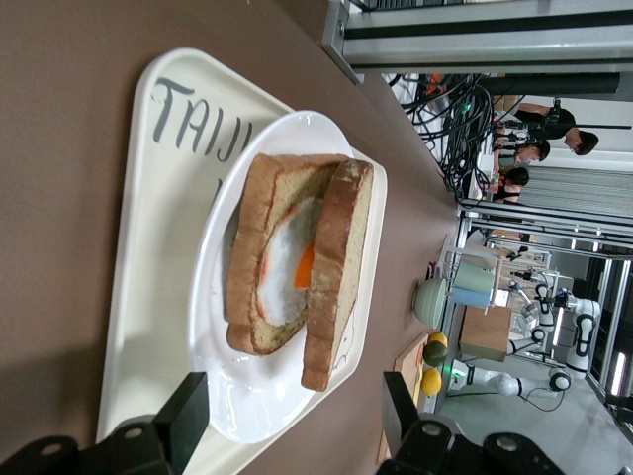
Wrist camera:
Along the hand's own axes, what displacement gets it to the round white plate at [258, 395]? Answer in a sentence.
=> It's 3 cm left, 6 cm down and 11 cm forward in the gripper's frame.
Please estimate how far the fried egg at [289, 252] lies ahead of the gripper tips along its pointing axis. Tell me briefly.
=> 8 cm.
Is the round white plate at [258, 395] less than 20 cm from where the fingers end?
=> Yes
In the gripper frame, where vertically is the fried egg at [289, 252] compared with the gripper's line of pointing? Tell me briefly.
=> Just 5 cm up.
